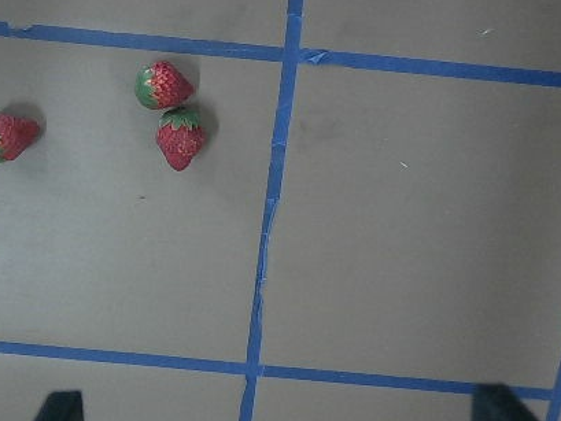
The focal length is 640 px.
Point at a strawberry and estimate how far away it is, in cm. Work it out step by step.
Location: (161, 85)
Opposite edges: (142, 69), (177, 104)
Apparent size = sqrt((177 - 142)**2 + (104 - 69)**2) = 49 px
Actual size ~ 3.1 cm
Distance = focal length * actual size / apparent size = 640 * 3.1 / 49 = 40.5 cm
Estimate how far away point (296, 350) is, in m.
0.481
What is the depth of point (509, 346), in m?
0.478
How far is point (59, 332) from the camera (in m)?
0.480
